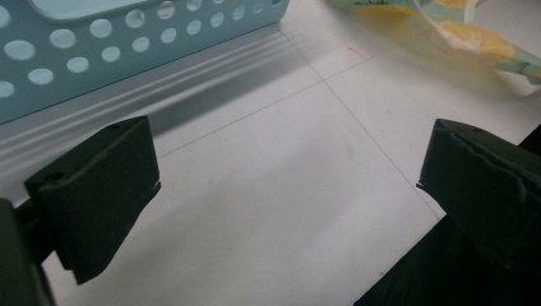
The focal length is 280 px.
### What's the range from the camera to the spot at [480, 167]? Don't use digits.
three inches

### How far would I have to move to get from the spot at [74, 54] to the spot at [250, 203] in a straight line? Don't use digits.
four inches

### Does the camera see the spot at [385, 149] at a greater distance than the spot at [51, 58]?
yes

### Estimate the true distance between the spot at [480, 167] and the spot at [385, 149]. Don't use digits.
four inches

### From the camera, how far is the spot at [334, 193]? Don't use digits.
six inches

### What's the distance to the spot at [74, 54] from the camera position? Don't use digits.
five inches

